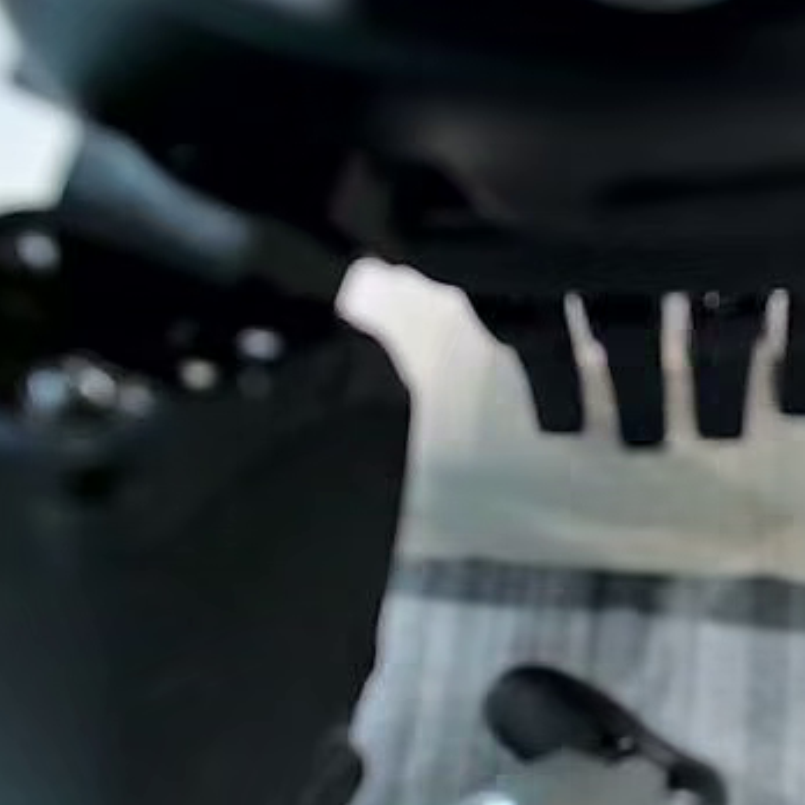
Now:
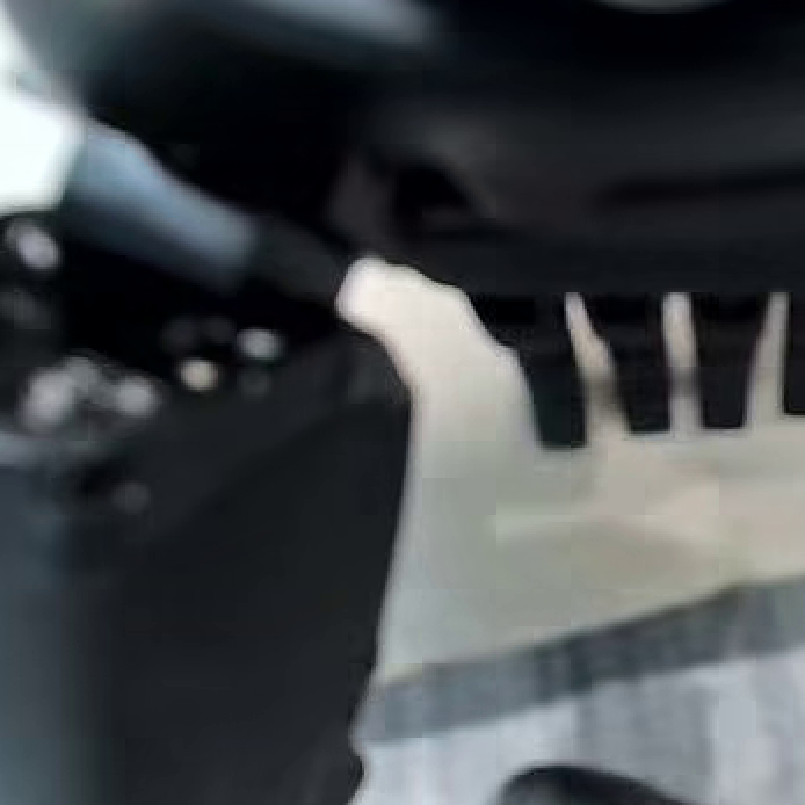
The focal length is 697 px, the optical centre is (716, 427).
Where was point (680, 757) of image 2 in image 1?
[666, 688]
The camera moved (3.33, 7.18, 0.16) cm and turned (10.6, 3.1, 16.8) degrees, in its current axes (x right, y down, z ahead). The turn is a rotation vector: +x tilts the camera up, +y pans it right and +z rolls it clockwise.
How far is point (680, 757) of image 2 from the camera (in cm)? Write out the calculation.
In image 1: (666, 688)
Lens distortion: small
Without the rotation = (666, 688) rotated by (-10.6, -3.1, -16.8) degrees = (727, 857)
Disparity in y = 857 - 757 = 100 px
Pixels from centre = 857 - 427 = 430 px
Depth = (focal length * move down - pixels from centre * move ahead) / disparity = (697 * 7.18 - 430 * 0.16) / 100 = (5004.46 - 68.8) / 100 = 4935.66 / 100 = 49.4 cm
